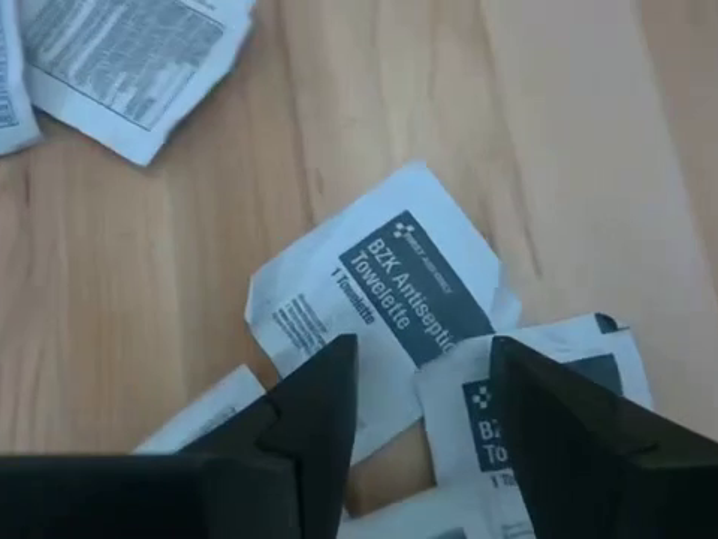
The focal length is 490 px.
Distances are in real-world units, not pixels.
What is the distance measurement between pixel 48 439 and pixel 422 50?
0.130 metres

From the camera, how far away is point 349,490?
0.108 metres

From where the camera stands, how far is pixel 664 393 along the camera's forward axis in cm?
11.3

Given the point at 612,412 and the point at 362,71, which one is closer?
the point at 612,412

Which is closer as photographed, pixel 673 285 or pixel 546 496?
pixel 546 496

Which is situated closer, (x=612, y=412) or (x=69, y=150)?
(x=612, y=412)

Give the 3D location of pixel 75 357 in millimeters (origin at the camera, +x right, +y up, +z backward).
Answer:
(-64, -20, -113)

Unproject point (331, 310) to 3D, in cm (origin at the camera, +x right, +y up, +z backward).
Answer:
(-0.6, -1.0, -11.4)

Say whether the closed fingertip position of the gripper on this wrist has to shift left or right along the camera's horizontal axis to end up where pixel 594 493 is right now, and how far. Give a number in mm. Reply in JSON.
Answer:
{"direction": "right", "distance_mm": 17}

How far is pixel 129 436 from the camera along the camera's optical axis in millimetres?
109

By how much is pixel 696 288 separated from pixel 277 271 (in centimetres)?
10.4

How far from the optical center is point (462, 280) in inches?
4.56

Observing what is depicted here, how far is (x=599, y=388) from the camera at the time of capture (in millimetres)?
77

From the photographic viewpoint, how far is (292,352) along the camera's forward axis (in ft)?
0.368

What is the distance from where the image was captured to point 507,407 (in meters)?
0.094

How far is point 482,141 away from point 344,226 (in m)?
0.042

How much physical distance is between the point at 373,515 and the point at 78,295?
84 millimetres

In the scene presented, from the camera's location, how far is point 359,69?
0.419 feet

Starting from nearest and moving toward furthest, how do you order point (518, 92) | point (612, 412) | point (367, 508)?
point (612, 412) < point (367, 508) < point (518, 92)

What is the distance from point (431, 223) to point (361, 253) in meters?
0.019

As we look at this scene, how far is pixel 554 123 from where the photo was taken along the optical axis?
0.126m

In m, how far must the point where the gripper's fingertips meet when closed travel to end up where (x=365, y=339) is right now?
0.014

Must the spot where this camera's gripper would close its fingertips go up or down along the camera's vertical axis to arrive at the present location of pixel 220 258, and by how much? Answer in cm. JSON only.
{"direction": "up", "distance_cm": 2.2}

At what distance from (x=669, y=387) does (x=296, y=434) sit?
9.7 centimetres

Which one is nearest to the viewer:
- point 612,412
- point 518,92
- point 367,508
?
point 612,412

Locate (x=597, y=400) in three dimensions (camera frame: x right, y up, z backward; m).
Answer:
(0.036, -0.020, -0.072)

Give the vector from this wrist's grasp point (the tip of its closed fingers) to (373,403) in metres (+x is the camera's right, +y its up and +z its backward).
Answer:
(-0.012, -0.011, -0.001)
